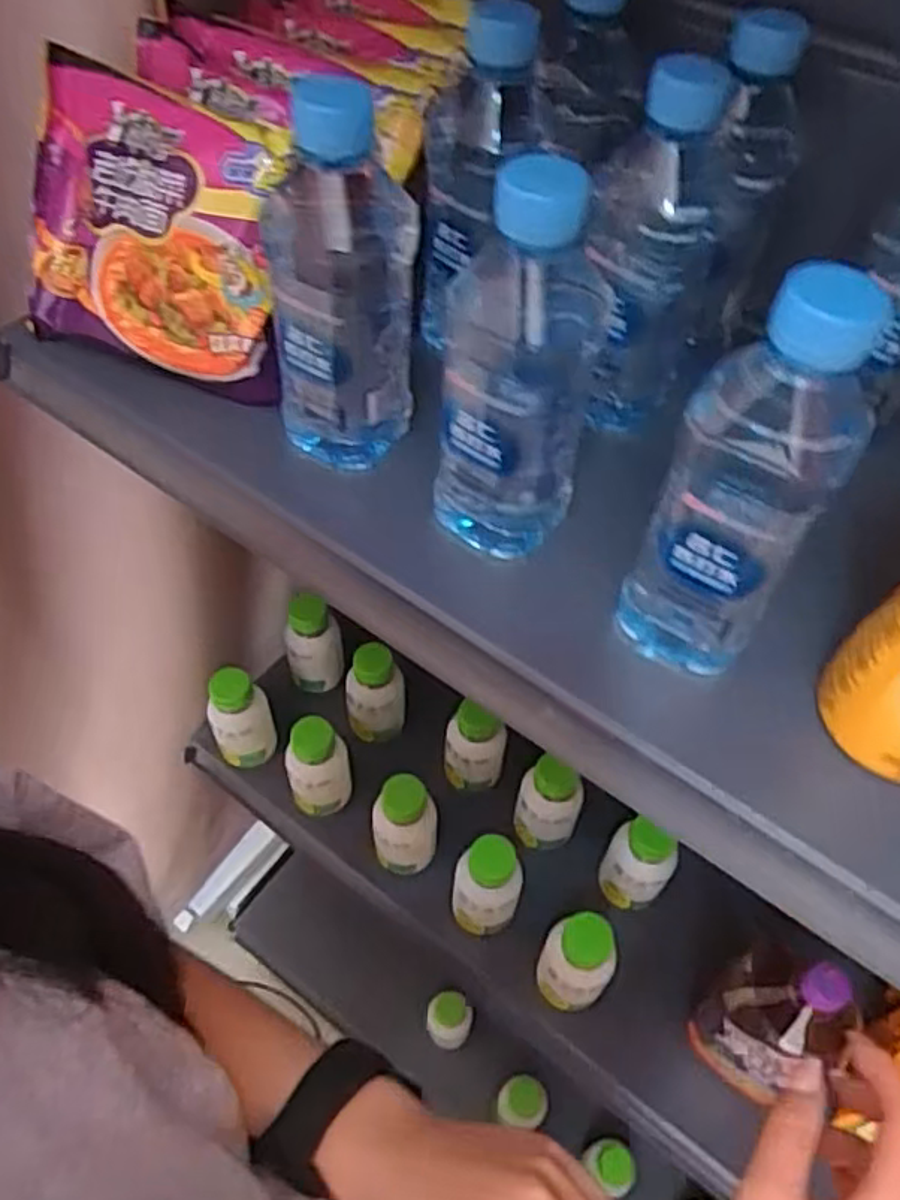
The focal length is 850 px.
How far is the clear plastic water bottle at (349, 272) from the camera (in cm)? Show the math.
Edges: (339, 76), (339, 469)
Physical size ≈ 18.2 cm
Size in pixels = 469 − 76 = 393 px
Depth = focal length × physical size ÷ size in pixels = 850 × 18.2 ÷ 393 = 39.4 cm
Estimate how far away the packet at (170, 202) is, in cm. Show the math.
Edges: (47, 43), (273, 403)
Physical size ≈ 22.5 cm
Size in pixels = √((273 − 47)² + (403 − 43)²) = 425 px
Depth = focal length × physical size ÷ size in pixels = 850 × 22.5 ÷ 425 = 45.0 cm
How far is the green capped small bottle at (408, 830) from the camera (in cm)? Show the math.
Edges: (404, 773), (404, 876)
Physical size ≈ 9.6 cm
Size in pixels = 876 − 773 = 103 px
Depth = focal length × physical size ÷ size in pixels = 850 × 9.6 ÷ 103 = 79.2 cm
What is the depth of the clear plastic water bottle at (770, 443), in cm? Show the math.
Edges: (870, 275), (637, 650)
Physical size ≈ 16.8 cm
Size in pixels = √((870 − 637)² + (650 − 275)²) = 441 px
Depth = focal length × physical size ÷ size in pixels = 850 × 16.8 ÷ 441 = 32.4 cm
